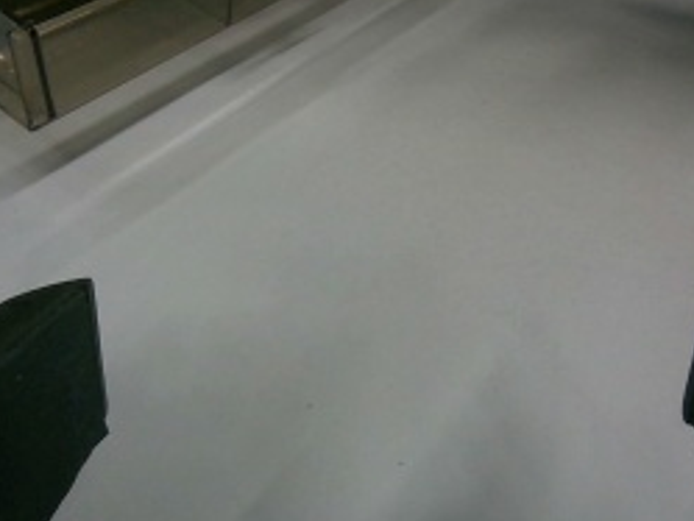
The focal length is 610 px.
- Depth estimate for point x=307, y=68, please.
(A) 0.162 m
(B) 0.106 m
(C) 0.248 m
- C
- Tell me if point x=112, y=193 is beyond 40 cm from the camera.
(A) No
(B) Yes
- A
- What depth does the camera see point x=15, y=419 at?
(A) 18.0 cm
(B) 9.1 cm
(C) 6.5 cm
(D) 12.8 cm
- C
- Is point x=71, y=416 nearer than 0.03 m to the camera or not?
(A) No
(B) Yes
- A
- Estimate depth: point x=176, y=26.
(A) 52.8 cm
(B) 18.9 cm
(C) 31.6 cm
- B
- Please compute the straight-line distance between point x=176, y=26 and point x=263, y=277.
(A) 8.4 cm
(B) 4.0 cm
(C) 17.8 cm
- A
